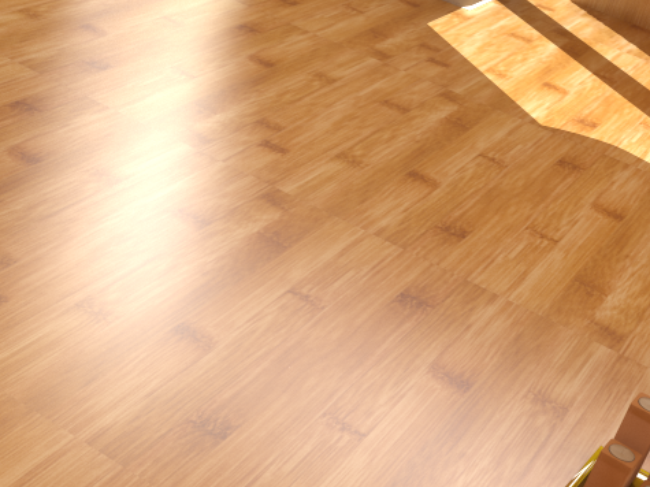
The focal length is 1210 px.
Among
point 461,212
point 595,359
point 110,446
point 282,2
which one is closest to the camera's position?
point 110,446

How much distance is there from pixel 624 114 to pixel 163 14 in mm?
1156

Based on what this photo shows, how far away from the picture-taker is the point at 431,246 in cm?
219

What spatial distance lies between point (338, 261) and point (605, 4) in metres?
2.15

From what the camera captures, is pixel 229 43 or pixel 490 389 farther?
pixel 229 43

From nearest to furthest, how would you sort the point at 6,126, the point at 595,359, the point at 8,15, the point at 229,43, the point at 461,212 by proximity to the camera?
the point at 595,359 < the point at 6,126 < the point at 461,212 < the point at 8,15 < the point at 229,43

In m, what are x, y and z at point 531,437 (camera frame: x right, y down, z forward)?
(0.29, 0.27, 1.76)

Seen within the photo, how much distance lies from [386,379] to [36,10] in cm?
139

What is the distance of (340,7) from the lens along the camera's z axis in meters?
3.28

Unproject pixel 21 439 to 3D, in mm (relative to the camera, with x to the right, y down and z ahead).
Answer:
(-370, 240, 1449)

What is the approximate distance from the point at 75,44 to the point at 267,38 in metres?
0.52

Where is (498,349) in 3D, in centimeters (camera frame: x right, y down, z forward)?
(27, 17, 194)

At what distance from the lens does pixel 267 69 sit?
108 inches

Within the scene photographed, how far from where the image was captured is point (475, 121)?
2.79 metres

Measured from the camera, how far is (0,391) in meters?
1.52

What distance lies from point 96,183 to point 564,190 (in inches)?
39.9

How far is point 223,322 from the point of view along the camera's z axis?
180cm

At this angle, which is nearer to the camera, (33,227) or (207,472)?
(207,472)

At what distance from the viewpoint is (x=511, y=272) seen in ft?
7.16

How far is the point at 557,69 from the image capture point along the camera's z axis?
3273 mm

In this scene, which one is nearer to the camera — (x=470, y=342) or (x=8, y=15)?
(x=470, y=342)

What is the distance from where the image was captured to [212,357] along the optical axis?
171 centimetres

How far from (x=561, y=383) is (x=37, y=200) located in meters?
0.88
